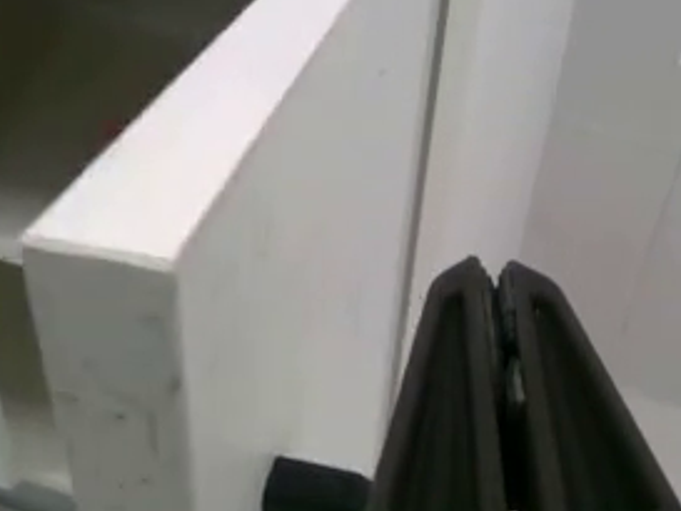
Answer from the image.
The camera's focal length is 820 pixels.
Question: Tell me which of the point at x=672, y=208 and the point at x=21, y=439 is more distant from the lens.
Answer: The point at x=672, y=208.

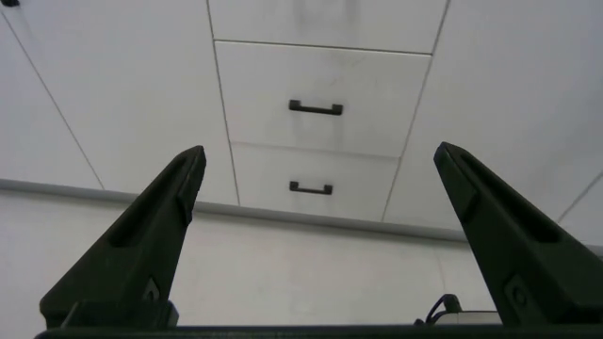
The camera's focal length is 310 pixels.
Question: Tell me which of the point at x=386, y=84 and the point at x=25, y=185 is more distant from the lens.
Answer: The point at x=25, y=185.

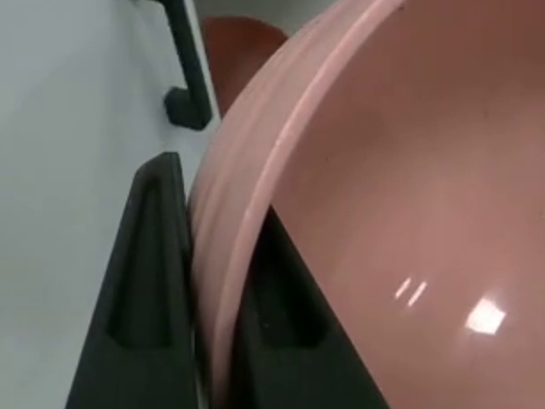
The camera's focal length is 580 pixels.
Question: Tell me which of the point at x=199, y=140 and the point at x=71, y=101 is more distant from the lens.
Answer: The point at x=199, y=140.

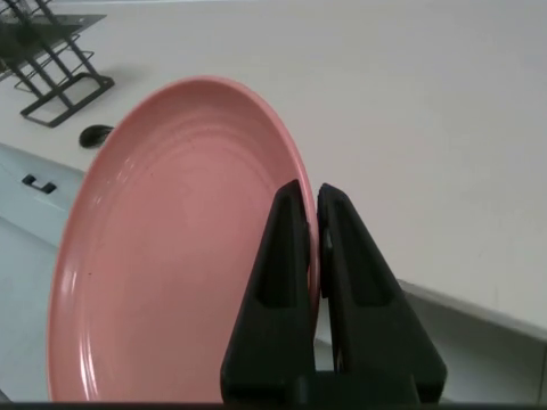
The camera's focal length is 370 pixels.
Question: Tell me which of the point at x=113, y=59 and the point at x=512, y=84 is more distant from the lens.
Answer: The point at x=113, y=59.

